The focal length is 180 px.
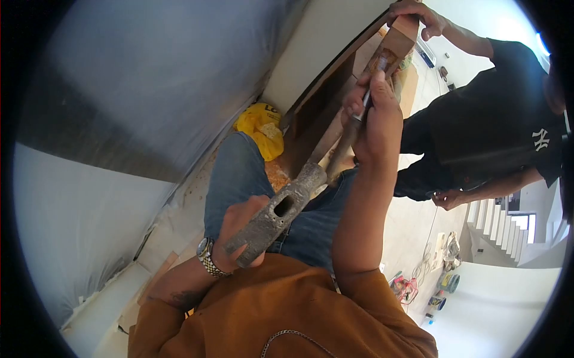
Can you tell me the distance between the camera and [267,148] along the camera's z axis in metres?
1.03

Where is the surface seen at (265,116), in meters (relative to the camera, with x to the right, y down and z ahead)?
(-0.173, -0.367, 1.041)

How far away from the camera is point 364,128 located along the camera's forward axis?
0.22m

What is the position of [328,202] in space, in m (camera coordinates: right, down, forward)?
(0.101, 0.073, 0.538)

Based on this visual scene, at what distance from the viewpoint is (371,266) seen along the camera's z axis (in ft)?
0.97

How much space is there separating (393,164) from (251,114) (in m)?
0.92

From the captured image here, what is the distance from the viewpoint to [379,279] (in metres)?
0.27

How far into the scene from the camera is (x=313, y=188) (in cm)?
16.1

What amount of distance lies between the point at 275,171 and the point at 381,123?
2.948ft

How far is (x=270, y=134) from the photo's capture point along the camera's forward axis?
3.352ft

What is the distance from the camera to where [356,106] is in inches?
8.19

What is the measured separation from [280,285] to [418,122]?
765mm

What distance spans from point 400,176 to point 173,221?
1.19 m

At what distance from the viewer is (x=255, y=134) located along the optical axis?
1014mm

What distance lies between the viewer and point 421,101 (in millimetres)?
1829

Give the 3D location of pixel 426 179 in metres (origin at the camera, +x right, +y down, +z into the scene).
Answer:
(0.541, 0.007, 0.610)
